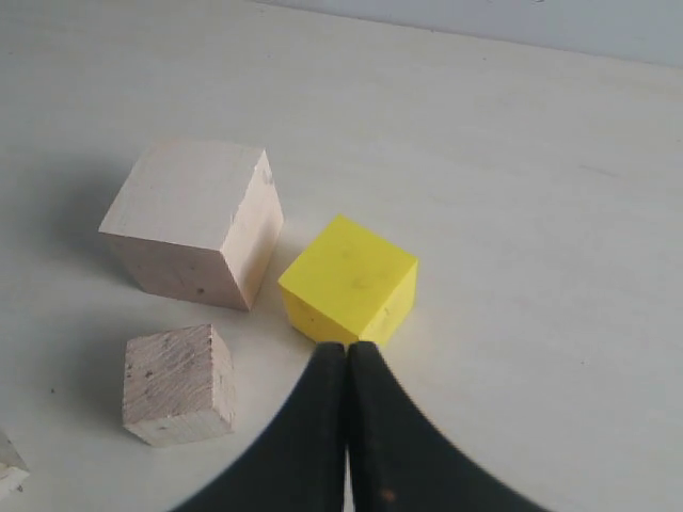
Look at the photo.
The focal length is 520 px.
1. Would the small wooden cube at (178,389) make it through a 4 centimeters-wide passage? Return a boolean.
False
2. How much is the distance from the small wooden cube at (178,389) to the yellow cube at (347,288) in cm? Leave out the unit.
10.6
